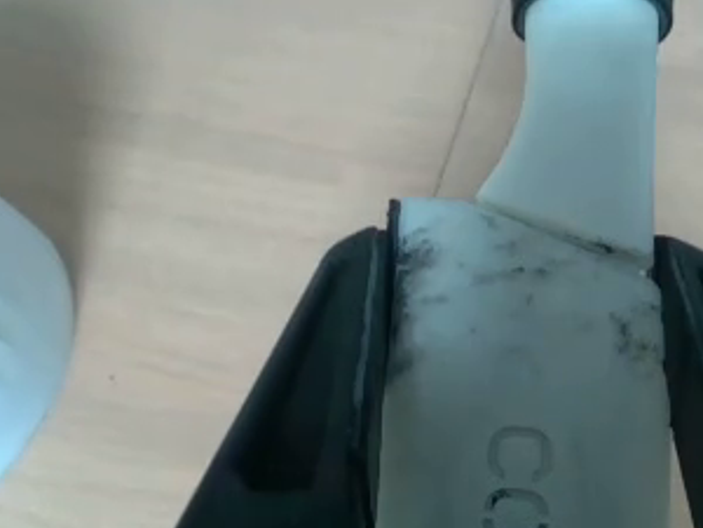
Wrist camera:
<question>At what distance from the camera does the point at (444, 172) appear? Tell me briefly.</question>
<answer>14.6 in from the camera.</answer>
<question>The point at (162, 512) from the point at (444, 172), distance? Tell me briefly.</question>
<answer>Around 7.6 in, point to point.</answer>
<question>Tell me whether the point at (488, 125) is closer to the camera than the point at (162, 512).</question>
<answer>no</answer>
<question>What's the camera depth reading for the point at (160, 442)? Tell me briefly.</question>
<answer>Somewhere near 12.7 in.</answer>
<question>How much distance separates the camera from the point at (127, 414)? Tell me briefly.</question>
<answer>Looks like 13.1 in.</answer>
